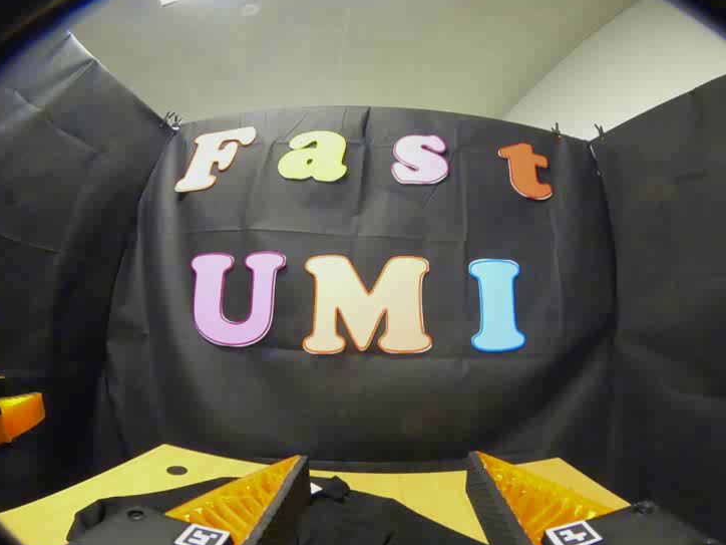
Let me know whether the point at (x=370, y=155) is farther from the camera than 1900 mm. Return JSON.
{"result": false}
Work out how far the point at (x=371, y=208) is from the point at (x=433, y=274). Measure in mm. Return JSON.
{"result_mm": 292}
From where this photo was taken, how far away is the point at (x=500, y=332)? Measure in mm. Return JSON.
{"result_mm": 853}
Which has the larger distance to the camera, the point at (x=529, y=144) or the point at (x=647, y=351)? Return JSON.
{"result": "point at (x=529, y=144)"}
